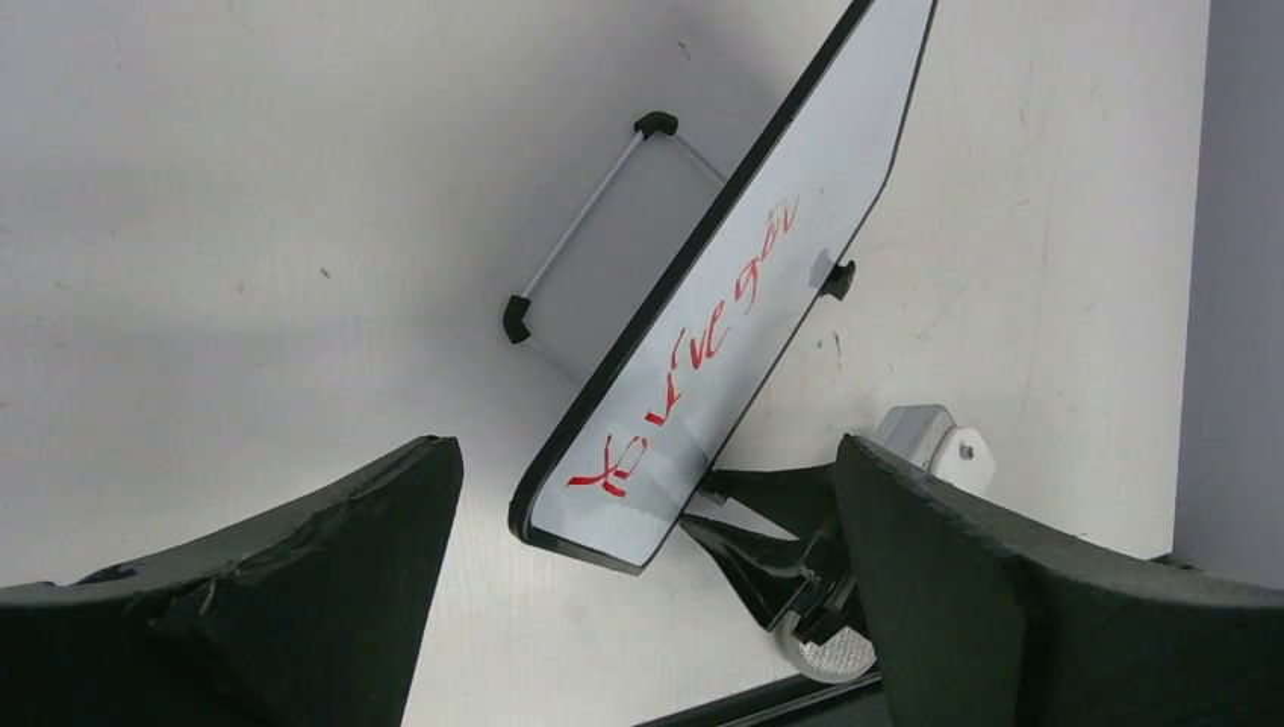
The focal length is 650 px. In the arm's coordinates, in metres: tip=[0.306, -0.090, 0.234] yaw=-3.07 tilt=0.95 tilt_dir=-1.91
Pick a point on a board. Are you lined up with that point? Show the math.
Board: pixel (621, 462)
Where the gripper would land, going straight down: (572, 435)
Offset right in the picture ≈ 0.033 m
Offset up in the picture ≈ -0.015 m
Picture right, in the arm's axes = (cos(yaw), sin(yaw)) = (cos(-3.07), sin(-3.07)) = (-0.997, -0.072)
Picture up, in the arm's axes = (-sin(yaw), cos(yaw)) = (0.072, -0.997)
Move = offset right × picture right + offset up × picture up = 0.033 × (-0.997, -0.072) + (-0.015) × (0.072, -0.997) = (-0.034, 0.013) m
Goal = tip + move = (0.306, -0.090) + (-0.034, 0.013) = (0.272, -0.077) m
Length of the move = √((-0.034)² + 0.013²) = 0.036 m
Lined up (within 0.02 m)? 0.036 ≥ 0.02, so no
